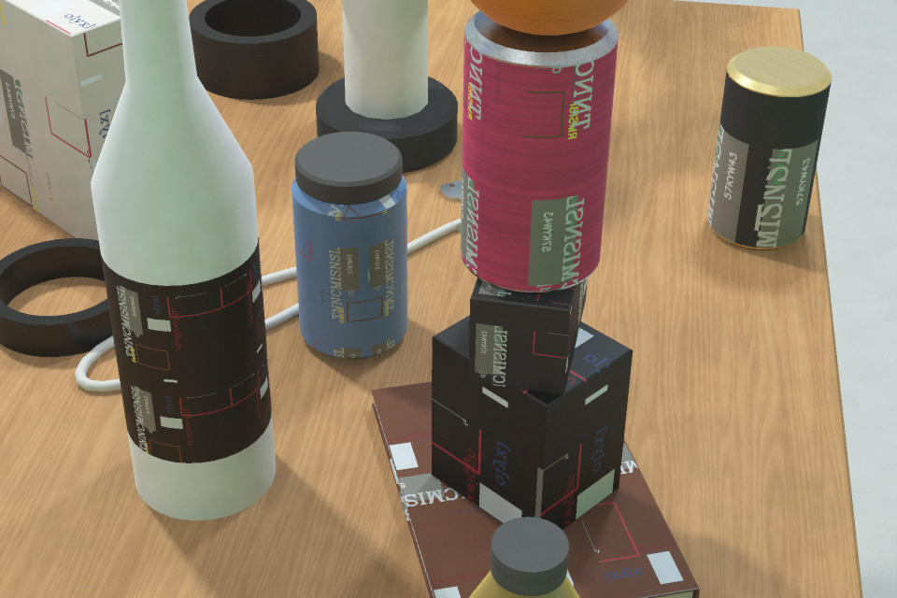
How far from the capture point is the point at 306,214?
839mm

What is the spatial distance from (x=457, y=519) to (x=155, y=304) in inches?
7.59

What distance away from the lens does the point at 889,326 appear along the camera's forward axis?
7.074ft

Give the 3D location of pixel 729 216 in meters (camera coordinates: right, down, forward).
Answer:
(0.186, -0.055, 0.987)

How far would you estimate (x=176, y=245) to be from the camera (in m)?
0.681

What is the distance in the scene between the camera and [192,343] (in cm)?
71.4

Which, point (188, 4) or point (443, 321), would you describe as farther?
point (188, 4)

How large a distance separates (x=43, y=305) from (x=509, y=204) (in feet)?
1.320

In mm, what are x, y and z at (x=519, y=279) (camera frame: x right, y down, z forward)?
(32, -9, 674)

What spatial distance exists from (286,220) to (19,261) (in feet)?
0.597

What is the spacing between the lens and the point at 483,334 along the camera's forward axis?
692 millimetres

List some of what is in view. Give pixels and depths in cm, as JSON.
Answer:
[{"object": "box", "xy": [531, 431], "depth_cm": 71.4}]

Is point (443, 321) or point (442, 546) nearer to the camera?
point (442, 546)

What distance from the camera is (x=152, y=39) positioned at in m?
0.647

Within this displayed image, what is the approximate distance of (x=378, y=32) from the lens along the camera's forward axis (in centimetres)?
102.8

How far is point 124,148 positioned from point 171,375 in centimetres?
11.8

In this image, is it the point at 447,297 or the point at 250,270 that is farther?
the point at 447,297

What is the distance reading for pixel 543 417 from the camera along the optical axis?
27.65 inches
